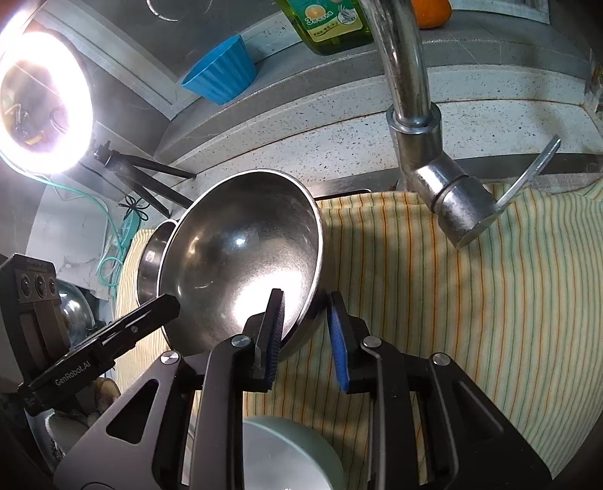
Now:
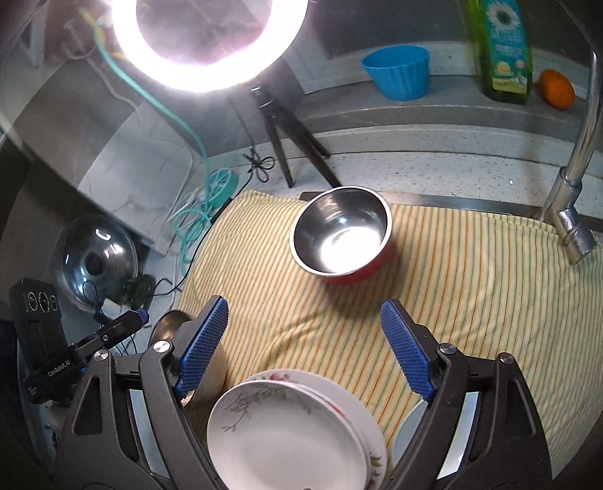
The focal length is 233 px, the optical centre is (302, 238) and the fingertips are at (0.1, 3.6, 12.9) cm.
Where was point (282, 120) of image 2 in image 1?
[124, 170]
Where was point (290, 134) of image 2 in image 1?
[137, 180]
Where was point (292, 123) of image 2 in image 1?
[133, 170]
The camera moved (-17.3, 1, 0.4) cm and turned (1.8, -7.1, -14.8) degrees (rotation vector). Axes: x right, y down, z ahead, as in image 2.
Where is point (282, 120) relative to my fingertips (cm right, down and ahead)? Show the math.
Match in image 1: (124, 170)
Lens distortion: too large to triangulate
Depth by eye ≈ 29.4 cm
Right of the camera ≈ -2.8 cm
Down from the camera ≈ -16.5 cm
Offset = (right, down, depth) - fingertips = (-2.8, -16.5, 29.4) - (0.1, 3.6, 12.9) = (-2.9, -20.1, 16.5) cm
Would closing now pinch that exact spot? no
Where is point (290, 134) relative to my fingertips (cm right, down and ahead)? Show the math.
Match in image 1: (137, 180)
Lens distortion: too large to triangulate
Depth by eye ≈ 31.0 cm
Right of the camera ≈ -1.7 cm
Down from the camera ≈ -14.8 cm
Offset = (right, down, depth) - fingertips = (-1.7, -14.8, 31.0) - (0.1, 3.6, 12.9) = (-1.8, -18.4, 18.1) cm
Would closing now pinch that exact spot? no
